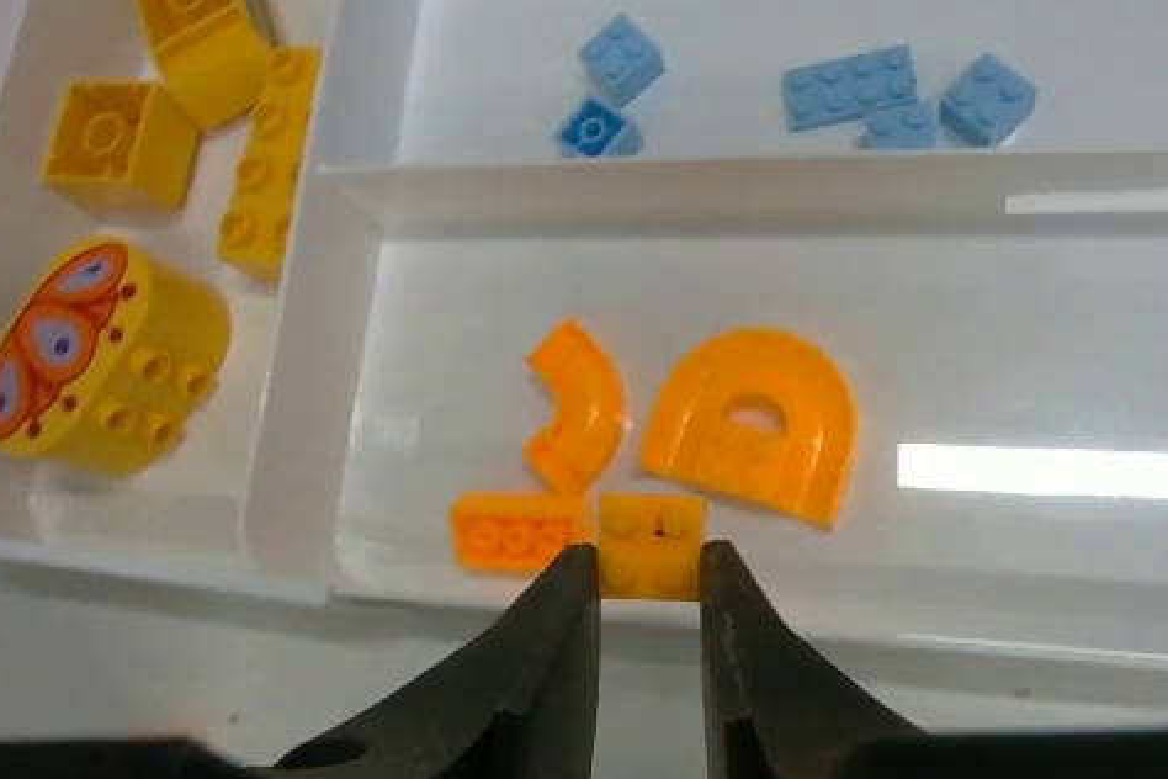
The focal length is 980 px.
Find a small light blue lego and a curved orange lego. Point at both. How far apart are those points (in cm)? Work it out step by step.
Small light blue lego: at (989, 99), depth ~ 22.6 cm
Curved orange lego: at (792, 469), depth ~ 22.0 cm
Offset across the image ~ 9.8 cm
Depth offset = 22.6 - 22.0 = 0.6 cm
Distance = sqrt(offset across the image**2 + depth offset**2) = sqrt(9.8**2 + 0.6**2) = 9.8 cm
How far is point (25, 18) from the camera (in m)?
0.266
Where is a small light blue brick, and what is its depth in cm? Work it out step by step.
Position in the image: (622, 60)
Edge pixels: (595, 35), (647, 87)
Size in pixels = sqrt((647 - 595)**2 + (87 - 35)**2) = 74 px
Physical size ~ 1.9 cm
Distance from the camera = focal length * physical size / size in pixels = 980 * 1.9 / 74 = 25.2 cm
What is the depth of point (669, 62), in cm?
25.9
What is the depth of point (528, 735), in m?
0.079
